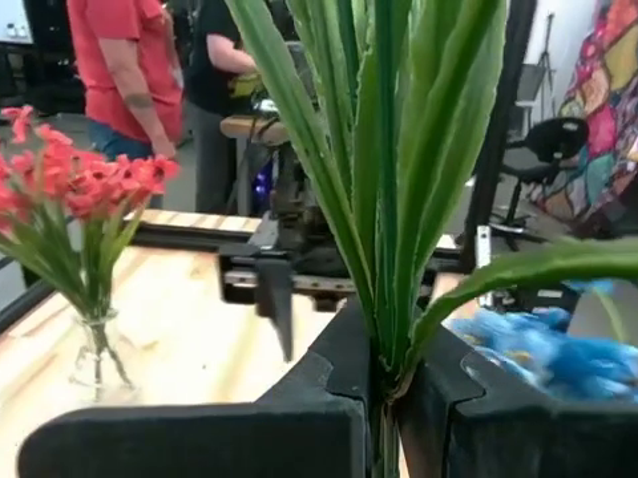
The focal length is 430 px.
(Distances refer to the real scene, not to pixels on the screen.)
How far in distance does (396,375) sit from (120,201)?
41.3cm

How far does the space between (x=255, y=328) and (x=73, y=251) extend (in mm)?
306

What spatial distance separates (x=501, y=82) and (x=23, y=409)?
818 millimetres

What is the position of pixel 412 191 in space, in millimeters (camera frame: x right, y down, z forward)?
(18, -9, 83)

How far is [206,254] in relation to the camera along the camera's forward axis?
2.892 ft

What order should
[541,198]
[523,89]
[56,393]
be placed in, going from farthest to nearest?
[523,89] → [541,198] → [56,393]

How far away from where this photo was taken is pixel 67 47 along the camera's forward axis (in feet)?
15.684

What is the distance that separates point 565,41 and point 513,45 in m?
4.300

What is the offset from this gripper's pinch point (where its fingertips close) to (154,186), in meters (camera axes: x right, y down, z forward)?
(-0.175, -0.071, 0.320)

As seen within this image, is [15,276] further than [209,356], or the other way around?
[15,276]

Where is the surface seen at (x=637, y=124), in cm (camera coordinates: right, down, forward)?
(192.1, -69.4, 248.4)

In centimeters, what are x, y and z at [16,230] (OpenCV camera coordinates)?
(-26.2, -0.7, 38.4)

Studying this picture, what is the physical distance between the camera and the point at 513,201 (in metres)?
3.109

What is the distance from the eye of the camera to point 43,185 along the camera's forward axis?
0.396m

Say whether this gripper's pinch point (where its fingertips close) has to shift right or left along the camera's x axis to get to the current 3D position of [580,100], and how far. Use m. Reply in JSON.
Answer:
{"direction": "right", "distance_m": 1.975}

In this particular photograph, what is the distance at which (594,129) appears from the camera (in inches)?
117.17

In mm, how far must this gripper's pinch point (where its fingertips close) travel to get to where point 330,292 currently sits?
262

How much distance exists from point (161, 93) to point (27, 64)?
434.4cm

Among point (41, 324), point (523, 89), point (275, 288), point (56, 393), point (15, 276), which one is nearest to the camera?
point (275, 288)

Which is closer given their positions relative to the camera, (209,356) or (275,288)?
(275,288)

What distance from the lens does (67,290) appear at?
43.5 cm

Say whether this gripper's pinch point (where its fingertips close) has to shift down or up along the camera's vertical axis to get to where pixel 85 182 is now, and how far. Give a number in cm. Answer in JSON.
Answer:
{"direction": "up", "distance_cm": 7.4}

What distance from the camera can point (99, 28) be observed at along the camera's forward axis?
1.375m

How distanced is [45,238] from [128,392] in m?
0.209

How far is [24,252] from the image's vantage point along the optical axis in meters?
0.396

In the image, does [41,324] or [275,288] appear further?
[41,324]

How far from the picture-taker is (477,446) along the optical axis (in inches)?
1.90
